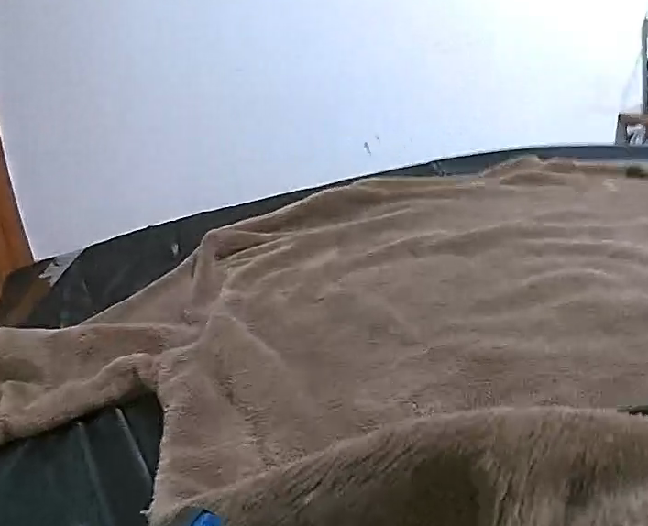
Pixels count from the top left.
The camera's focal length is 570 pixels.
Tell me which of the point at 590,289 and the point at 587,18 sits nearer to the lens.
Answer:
point at 590,289
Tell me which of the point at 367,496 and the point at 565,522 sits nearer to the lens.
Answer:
point at 565,522
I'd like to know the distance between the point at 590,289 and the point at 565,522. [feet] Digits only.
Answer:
0.9
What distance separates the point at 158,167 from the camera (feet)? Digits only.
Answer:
6.1
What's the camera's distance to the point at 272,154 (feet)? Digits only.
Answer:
6.2
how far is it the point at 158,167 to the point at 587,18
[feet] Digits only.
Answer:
5.3
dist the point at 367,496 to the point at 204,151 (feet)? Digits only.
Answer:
6.1
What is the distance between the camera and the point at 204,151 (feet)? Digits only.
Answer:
6.1
